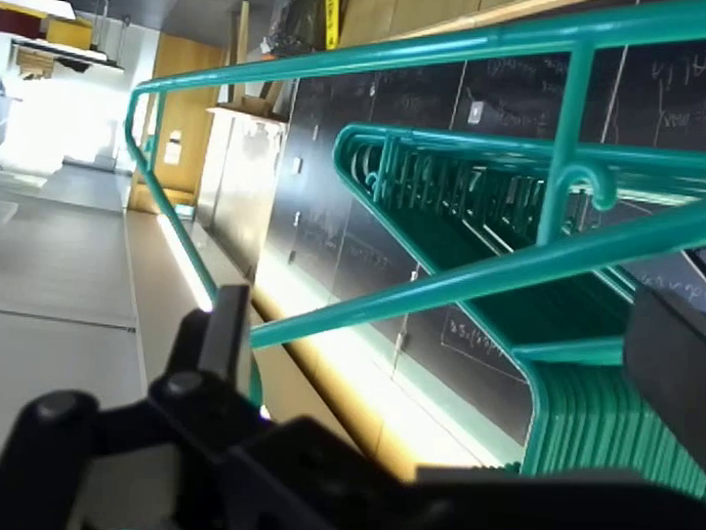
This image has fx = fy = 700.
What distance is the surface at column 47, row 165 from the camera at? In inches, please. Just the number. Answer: 286
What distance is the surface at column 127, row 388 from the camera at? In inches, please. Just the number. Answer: 146
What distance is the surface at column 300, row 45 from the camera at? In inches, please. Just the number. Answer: 203
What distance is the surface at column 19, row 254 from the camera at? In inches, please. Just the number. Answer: 221
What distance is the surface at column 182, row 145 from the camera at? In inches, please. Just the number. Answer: 301
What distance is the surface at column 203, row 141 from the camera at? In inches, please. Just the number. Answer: 303
